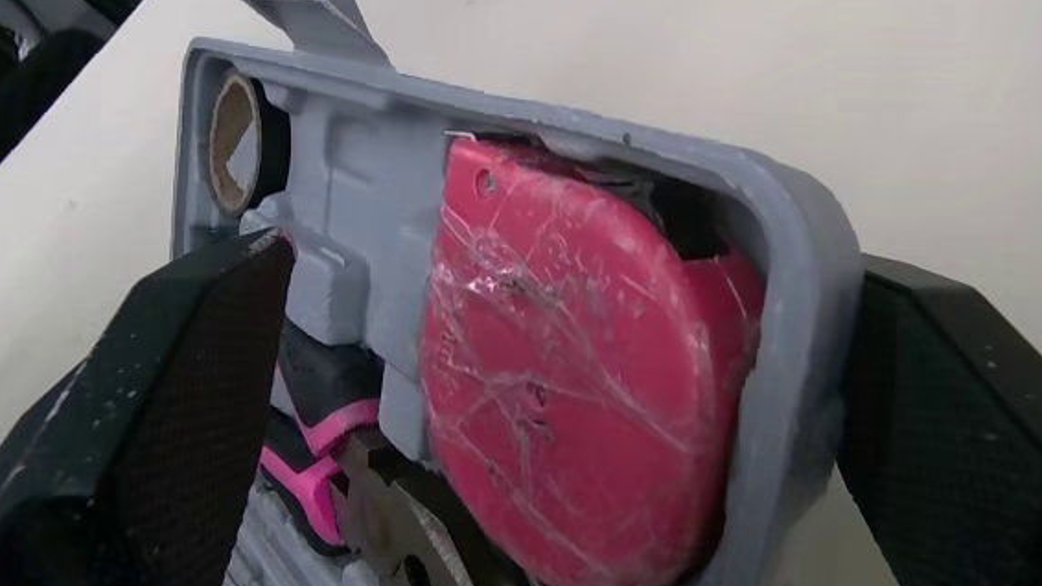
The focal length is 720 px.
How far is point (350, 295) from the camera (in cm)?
15.4
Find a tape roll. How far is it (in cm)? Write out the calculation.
Pixel: (249, 150)
Opposite edges: (248, 78), (248, 207)
Apparent size = 207 − 78 = 129 px
Physical size ≈ 3.3 cm
Distance from the camera = focal length × physical size / apparent size = 720 × 3.3 / 129 = 18.4 cm
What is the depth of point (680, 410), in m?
0.08
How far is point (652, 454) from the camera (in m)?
0.08
